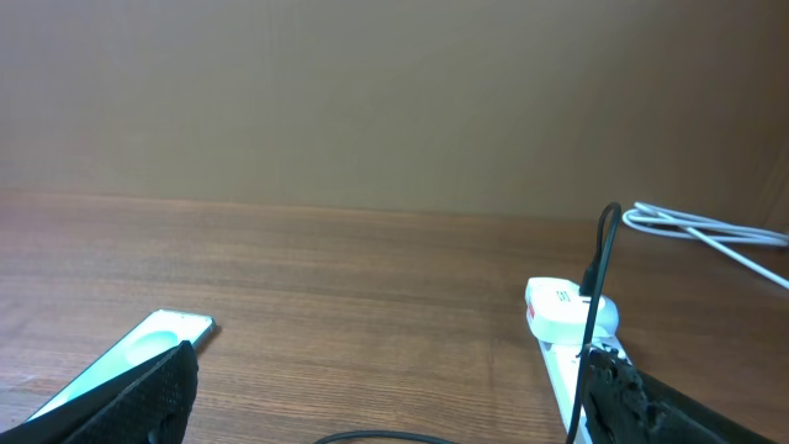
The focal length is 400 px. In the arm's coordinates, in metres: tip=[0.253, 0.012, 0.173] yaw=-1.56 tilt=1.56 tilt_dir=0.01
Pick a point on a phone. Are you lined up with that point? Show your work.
Phone: pixel (168, 327)
Going straight down, the gripper lands: below the picture
Error right in the picture ≈ -0.204 m
Error up in the picture ≈ 0.220 m
Picture right, in the arm's axes = (cos(yaw), sin(yaw)) = (cos(-1.56), sin(-1.56)) = (0.011, -1.000)
Picture up, in the arm's axes = (-sin(yaw), cos(yaw)) = (1.000, 0.011)
Move = error right * picture right + error up * picture up = -0.204 * (0.011, -1.000) + 0.220 * (1.000, 0.011) = (0.218, 0.206) m
Target = tip + move = (0.253, 0.012) + (0.218, 0.206) = (0.471, 0.218) m
Length of the move = sqrt(0.218^2 + 0.206^2) = 0.300 m
Lined up (within 0.02 m)? 0.300 >= 0.02, so no
